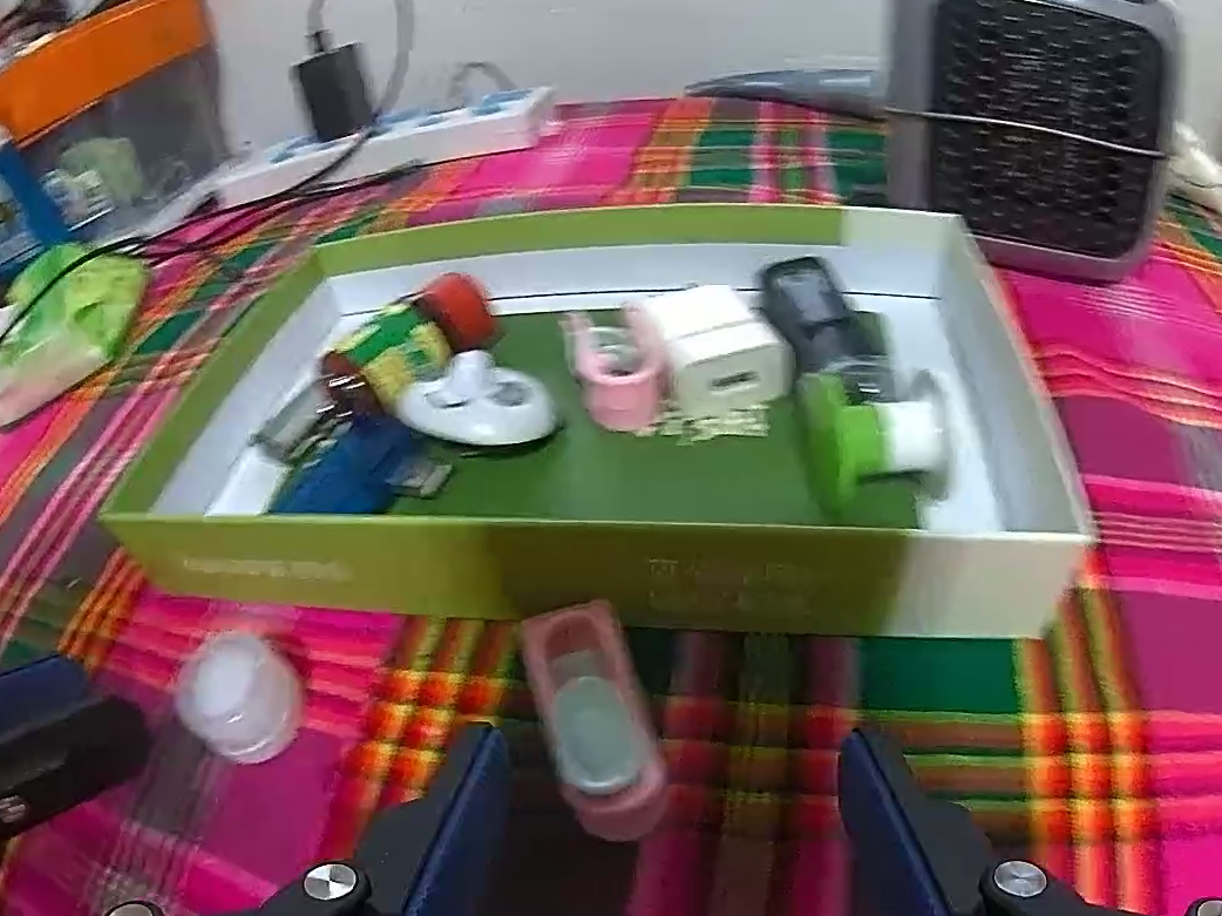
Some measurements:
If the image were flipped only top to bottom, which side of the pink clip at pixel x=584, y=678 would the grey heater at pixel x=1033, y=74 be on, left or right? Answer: right
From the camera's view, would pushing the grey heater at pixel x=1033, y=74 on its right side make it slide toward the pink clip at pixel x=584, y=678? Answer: yes
